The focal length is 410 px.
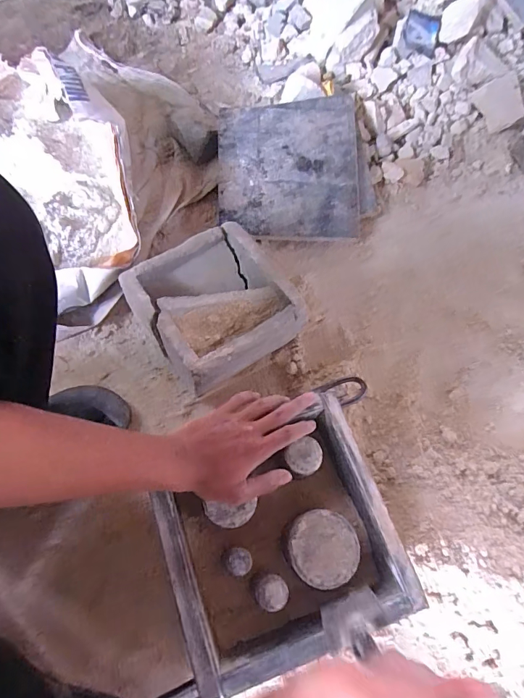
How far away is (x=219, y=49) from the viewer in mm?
908

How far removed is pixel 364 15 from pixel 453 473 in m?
0.815

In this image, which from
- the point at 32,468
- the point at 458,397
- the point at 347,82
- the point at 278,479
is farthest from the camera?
the point at 347,82

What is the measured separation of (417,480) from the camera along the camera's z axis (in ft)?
1.885

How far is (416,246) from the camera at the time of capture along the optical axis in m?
0.753

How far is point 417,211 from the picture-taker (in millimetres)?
780

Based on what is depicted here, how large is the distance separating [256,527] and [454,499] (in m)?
0.260

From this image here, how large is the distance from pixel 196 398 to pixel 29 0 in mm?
987

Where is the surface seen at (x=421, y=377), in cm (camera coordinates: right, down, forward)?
(24.6, 4.3, 65.1)

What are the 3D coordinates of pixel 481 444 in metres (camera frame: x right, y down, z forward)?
(0.316, 0.138, 0.614)

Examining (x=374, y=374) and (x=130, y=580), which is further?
(x=374, y=374)

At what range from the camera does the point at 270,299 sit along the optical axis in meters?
0.588

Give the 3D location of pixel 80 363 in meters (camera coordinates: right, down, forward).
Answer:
(-0.277, 0.022, 0.621)

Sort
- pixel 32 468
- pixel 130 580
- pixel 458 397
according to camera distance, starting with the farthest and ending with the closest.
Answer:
1. pixel 458 397
2. pixel 130 580
3. pixel 32 468

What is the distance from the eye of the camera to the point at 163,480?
39.7 centimetres

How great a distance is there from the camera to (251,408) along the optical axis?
1.553ft

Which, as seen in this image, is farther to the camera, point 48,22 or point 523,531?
point 48,22

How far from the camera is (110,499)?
55.2 cm

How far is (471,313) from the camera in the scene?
0.703 metres

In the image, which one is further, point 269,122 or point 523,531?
point 269,122

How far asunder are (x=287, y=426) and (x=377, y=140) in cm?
61.5

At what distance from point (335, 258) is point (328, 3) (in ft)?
1.784

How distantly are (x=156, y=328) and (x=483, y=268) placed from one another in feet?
1.883
